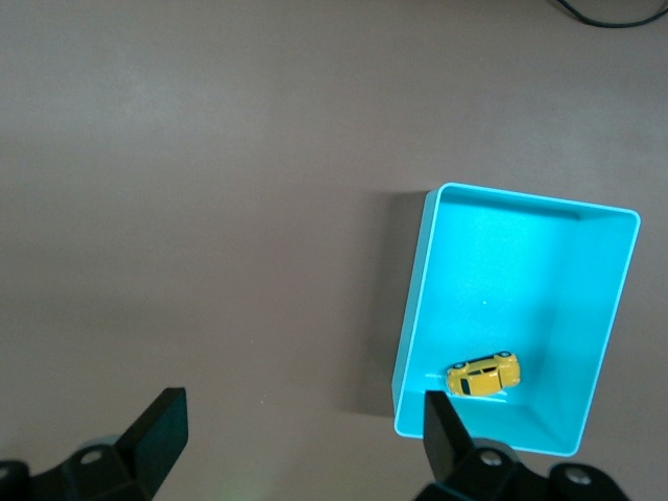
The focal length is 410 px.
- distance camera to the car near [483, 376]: 56.5 centimeters
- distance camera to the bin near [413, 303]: 51.0 centimeters
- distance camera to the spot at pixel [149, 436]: 11.9 centimeters
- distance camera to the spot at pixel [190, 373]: 59.8 centimeters
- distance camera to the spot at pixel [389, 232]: 56.4 centimeters
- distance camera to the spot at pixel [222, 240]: 56.5 centimeters
